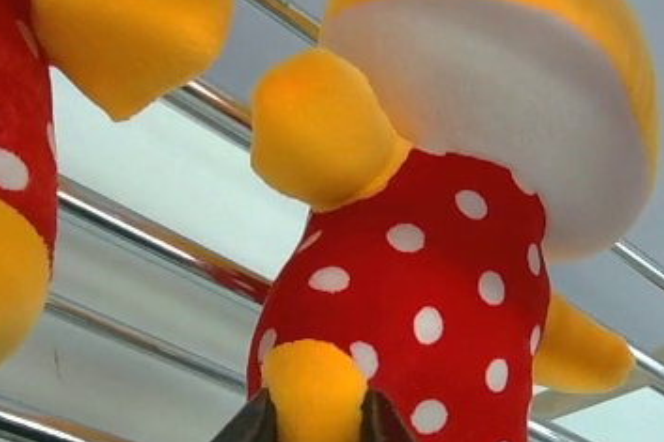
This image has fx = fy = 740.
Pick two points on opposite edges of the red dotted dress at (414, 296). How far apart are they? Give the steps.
True size ≈ 5.9 cm
Endpoints: (300, 248), (536, 347)
Apparent size = √((536 − 300)² + (347 − 248)²) = 256 px
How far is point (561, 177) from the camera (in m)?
0.18
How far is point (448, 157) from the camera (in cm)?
17.1
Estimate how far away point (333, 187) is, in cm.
16.0
